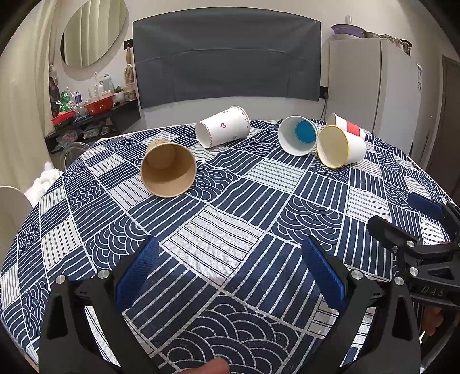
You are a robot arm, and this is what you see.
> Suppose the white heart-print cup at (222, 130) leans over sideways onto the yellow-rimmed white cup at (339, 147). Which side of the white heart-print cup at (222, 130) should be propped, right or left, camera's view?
right
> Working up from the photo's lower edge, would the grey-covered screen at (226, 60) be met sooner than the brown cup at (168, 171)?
no
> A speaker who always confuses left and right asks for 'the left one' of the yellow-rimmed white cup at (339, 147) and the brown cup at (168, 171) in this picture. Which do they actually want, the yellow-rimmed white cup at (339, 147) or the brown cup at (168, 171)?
the yellow-rimmed white cup
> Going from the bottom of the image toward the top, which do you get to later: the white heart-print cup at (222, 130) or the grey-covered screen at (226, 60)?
the grey-covered screen
